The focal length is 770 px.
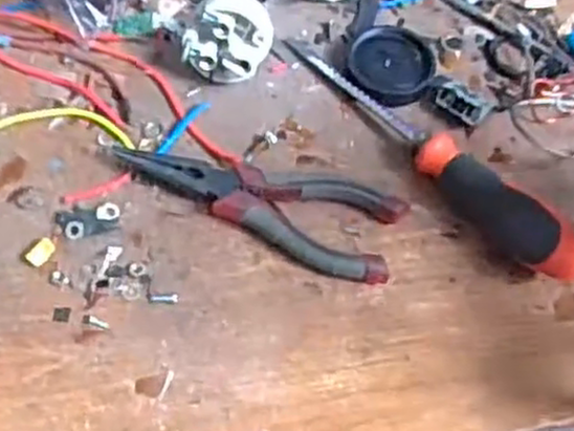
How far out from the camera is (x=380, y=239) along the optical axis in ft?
1.35

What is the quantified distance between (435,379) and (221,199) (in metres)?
0.14

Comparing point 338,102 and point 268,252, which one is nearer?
point 268,252

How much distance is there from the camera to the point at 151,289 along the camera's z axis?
0.39 meters

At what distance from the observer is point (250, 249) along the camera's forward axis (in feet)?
1.33

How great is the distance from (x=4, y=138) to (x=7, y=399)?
0.15 m

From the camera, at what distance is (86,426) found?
358 millimetres

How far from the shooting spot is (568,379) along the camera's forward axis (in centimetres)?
38.2

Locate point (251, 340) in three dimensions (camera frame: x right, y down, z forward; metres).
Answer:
(-0.017, 0.061, 0.382)

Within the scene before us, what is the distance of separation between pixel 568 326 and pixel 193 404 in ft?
0.63

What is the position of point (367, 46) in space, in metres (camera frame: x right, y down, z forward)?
(0.049, -0.103, 0.467)

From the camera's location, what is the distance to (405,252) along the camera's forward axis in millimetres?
410

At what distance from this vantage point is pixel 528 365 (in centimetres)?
38.4

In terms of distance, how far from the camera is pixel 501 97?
46.4 centimetres

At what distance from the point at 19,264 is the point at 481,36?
1.014 feet

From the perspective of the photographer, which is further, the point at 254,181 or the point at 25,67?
the point at 25,67

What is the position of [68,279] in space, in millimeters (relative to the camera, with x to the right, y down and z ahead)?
(-110, 32, 391)

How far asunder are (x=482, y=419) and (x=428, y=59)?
0.22 meters

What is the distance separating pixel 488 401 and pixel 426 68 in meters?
0.20

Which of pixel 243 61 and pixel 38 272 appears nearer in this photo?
pixel 38 272

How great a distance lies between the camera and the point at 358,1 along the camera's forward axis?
498 mm
